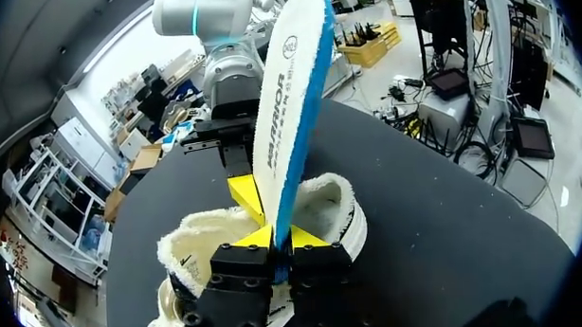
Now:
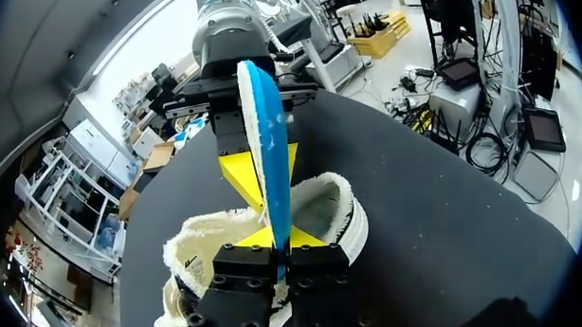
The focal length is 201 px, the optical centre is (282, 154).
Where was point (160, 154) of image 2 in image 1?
[147, 156]
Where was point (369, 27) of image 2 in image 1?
[360, 37]
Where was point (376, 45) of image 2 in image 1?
[367, 55]
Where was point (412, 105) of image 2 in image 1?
[401, 114]
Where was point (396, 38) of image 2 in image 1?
[387, 48]
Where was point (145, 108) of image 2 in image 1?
[133, 109]
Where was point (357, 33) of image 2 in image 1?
[348, 42]
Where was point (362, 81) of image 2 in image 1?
[351, 89]
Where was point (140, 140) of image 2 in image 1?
[127, 141]
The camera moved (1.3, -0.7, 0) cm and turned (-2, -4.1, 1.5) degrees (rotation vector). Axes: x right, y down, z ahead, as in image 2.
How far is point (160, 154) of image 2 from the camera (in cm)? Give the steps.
Match in image 1: (147, 156)
Lens distortion: too large to triangulate
Depth ≈ 129.4 cm
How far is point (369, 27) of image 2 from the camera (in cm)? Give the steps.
Match in image 1: (360, 37)
Lens distortion: too large to triangulate
Depth ≈ 170.2 cm
